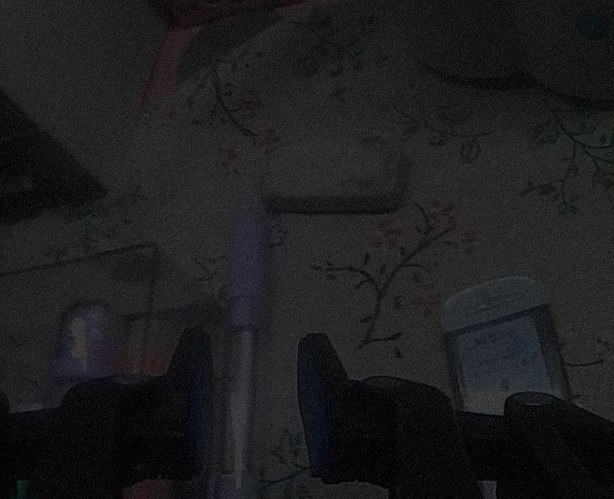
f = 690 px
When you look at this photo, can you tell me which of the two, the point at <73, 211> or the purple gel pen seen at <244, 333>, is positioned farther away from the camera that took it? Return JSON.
{"estimate": "point at <73, 211>"}
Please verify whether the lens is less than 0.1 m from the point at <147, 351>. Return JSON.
{"estimate": false}
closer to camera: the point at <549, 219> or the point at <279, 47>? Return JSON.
{"estimate": "point at <549, 219>"}
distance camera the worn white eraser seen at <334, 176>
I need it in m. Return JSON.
{"estimate_m": 0.236}
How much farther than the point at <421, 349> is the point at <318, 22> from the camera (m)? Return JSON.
{"estimate_m": 0.060}
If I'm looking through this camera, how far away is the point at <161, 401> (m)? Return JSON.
{"estimate_m": 0.098}
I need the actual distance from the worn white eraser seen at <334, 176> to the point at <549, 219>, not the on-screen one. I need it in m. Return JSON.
{"estimate_m": 0.075}
